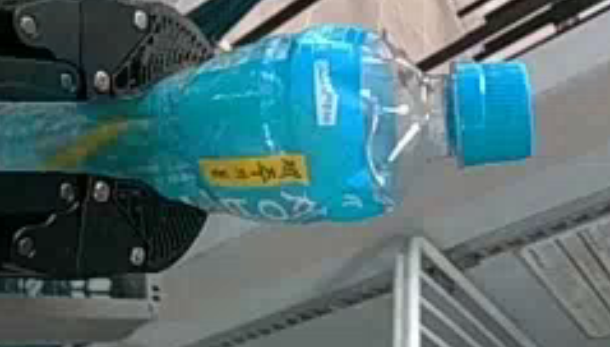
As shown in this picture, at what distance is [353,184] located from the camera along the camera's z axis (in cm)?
11.5

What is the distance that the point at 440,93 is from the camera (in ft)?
0.38

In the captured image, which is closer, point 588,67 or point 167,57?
point 167,57

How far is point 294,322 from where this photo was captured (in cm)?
43.3

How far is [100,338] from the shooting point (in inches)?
11.45

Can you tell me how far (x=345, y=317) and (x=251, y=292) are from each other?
7.2 cm

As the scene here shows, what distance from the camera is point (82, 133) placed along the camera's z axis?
13.8cm

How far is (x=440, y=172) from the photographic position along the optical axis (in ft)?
0.99

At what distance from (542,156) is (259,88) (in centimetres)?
21.4

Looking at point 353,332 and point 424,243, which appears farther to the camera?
point 353,332

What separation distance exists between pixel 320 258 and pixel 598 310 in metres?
0.20

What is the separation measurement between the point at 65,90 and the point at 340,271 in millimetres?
272

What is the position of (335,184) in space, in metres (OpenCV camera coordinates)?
(0.007, 0.002, 0.116)

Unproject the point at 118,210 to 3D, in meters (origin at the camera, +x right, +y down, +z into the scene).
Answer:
(-0.045, 0.009, 0.146)

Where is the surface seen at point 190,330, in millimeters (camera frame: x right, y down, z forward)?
(-88, 122, 461)

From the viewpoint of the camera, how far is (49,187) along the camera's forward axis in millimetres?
131

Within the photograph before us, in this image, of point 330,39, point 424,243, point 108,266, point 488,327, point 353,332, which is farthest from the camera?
point 353,332

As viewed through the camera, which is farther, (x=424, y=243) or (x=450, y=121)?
(x=424, y=243)

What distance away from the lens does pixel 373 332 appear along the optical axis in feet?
1.41

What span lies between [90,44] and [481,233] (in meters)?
0.26

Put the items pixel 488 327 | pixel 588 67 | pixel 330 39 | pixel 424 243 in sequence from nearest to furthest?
1. pixel 330 39
2. pixel 588 67
3. pixel 424 243
4. pixel 488 327

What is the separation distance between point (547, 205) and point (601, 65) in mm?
96

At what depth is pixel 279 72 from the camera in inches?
4.44
